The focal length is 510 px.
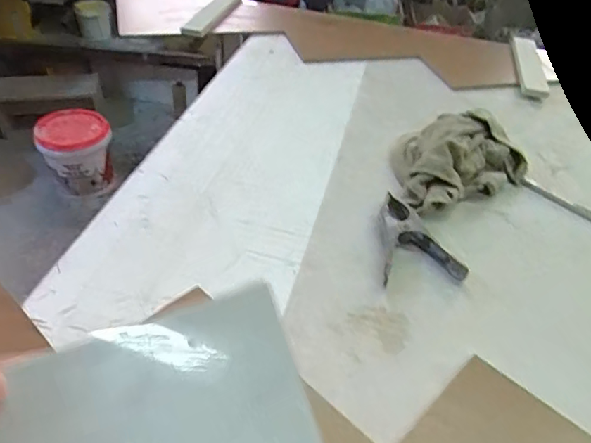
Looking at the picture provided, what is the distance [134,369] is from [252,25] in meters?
1.111

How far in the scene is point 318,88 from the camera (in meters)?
1.036

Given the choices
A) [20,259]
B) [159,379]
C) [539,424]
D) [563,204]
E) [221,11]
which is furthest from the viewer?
[20,259]

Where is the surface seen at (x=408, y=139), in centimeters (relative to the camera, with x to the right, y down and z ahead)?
(18.8, -13.6, 85.2)

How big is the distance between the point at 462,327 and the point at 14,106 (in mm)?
2423

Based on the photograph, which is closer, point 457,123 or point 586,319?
point 586,319

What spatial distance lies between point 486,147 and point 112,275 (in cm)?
59.8

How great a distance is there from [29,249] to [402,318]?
164.5 centimetres

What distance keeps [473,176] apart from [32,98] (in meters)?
2.253

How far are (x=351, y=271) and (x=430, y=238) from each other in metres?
0.127

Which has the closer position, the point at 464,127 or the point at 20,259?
the point at 464,127

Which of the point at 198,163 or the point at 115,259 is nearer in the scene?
the point at 115,259

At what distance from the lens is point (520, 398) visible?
1.769 feet

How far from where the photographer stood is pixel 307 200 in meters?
0.763

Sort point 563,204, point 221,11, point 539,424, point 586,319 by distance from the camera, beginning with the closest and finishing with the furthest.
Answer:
point 539,424 < point 586,319 < point 563,204 < point 221,11

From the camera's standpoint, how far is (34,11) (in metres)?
2.369

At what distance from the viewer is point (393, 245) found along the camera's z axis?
69.2 centimetres

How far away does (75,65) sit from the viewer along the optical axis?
246.8 cm

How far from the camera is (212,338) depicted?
296mm

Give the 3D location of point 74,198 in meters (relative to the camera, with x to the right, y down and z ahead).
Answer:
(-0.890, -0.092, 2.068)

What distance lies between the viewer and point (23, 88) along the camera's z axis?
7.735 ft

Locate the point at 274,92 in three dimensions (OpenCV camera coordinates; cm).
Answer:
(-4.2, -25.4, 100.9)

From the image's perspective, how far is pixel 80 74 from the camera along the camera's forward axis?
2.470 metres
